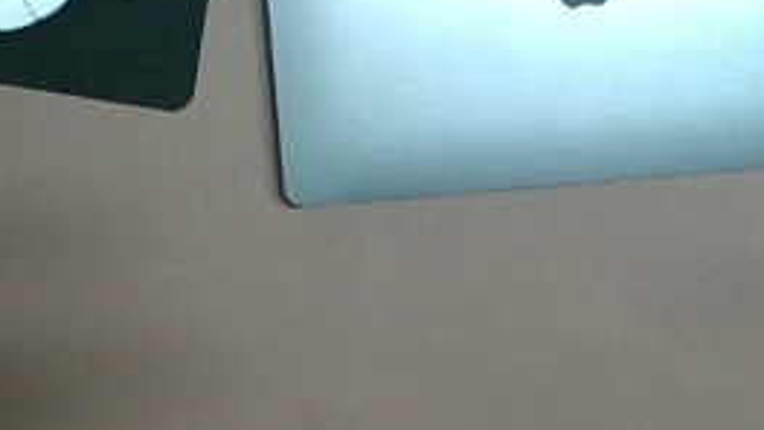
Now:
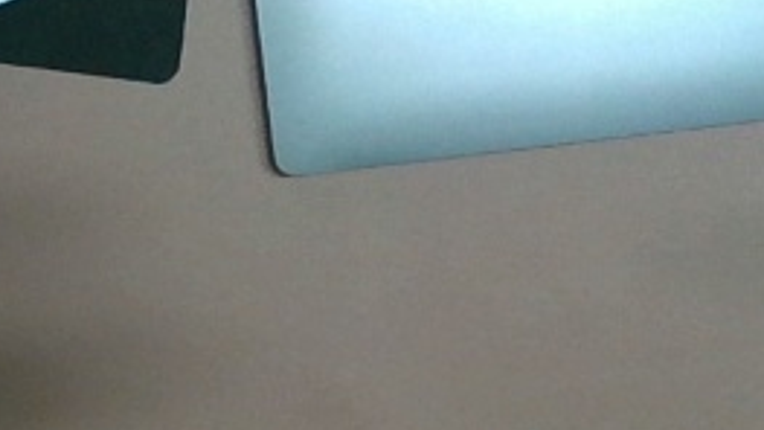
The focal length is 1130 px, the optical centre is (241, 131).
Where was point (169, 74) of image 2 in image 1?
[183, 102]
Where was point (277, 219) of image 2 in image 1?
[285, 249]
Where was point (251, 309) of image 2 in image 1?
[256, 337]
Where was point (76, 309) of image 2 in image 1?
[83, 332]
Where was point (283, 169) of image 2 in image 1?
[292, 200]
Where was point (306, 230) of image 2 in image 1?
[313, 261]
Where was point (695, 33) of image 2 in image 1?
[704, 78]
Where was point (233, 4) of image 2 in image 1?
[249, 35]
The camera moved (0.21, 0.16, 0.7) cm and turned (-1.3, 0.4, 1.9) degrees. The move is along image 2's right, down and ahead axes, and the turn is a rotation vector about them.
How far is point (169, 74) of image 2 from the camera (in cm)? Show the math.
Same point in image 1: (183, 102)
Lens distortion: small
Without the rotation = (183, 102) rotated by (1.3, -0.4, -1.9) degrees = (174, 78)
Parallax in x = 174 - 169 = 5 px, too small to triangulate
Depth: about 55.2 cm
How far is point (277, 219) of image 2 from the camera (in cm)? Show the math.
Same point in image 1: (285, 249)
Lens distortion: small
Without the rotation = (285, 249) rotated by (1.3, -0.4, -1.9) degrees = (280, 222)
Parallax in x = 280 - 277 = 3 px, too small to triangulate
Depth: about 56.5 cm
